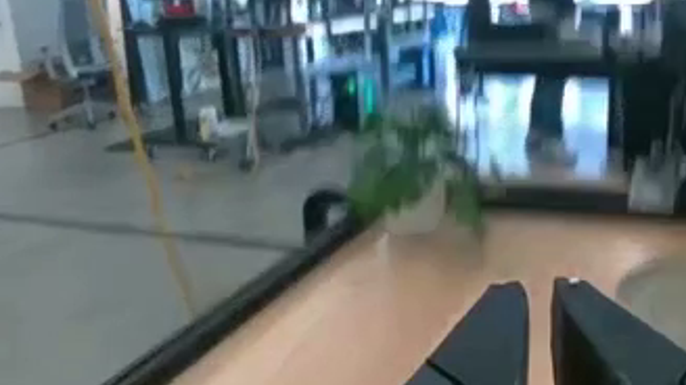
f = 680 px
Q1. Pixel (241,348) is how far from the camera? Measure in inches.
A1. 20.5in

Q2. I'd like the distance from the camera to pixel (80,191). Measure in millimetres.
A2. 3724mm

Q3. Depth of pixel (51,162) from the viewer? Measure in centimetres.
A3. 431.3cm

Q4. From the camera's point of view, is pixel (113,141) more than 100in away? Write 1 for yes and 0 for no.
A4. 1

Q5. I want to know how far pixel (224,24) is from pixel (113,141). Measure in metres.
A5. 1.183m

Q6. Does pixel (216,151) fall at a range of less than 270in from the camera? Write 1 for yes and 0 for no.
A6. 1

